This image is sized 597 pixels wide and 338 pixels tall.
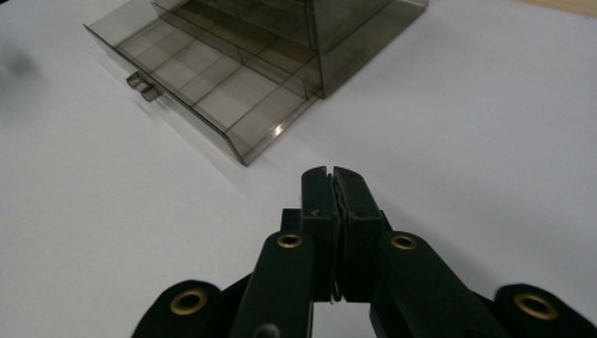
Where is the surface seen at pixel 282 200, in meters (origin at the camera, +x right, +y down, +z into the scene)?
(-0.009, 0.018, 0.177)

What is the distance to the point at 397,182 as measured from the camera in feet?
0.562

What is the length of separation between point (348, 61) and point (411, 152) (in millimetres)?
78

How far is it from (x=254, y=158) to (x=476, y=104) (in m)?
0.145

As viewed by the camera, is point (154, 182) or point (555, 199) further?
point (154, 182)

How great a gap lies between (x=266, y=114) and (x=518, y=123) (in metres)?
0.150

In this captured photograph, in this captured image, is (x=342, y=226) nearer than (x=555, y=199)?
Yes

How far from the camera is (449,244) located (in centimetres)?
14.8

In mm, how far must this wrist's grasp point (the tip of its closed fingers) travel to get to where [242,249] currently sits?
75

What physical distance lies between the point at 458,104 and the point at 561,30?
104mm

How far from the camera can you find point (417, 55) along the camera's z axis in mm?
226

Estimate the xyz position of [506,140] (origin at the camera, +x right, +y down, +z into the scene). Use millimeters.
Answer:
(119, -16, 174)

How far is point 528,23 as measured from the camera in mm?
225

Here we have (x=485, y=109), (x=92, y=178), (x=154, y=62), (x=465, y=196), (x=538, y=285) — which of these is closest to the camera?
(x=538, y=285)

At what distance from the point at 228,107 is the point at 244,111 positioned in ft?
0.047

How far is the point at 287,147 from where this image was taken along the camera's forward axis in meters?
0.199

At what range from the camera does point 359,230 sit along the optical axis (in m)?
0.072

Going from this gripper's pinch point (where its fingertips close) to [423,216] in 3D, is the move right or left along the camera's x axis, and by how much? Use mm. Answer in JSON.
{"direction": "right", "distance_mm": 56}

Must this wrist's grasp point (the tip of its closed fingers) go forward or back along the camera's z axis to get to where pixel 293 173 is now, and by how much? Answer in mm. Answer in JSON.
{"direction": "forward", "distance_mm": 74}

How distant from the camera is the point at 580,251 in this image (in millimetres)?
137

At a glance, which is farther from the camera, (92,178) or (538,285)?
(92,178)

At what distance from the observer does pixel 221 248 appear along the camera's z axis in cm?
16.7

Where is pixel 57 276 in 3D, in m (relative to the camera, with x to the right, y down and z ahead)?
(-0.139, 0.062, 0.176)

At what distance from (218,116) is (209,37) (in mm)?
106

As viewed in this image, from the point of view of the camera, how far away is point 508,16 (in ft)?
0.764

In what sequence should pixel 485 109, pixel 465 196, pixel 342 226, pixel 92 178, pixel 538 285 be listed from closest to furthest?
1. pixel 342 226
2. pixel 538 285
3. pixel 465 196
4. pixel 485 109
5. pixel 92 178

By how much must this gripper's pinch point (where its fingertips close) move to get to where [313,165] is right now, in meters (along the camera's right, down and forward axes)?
(0.001, -0.009, 0.075)
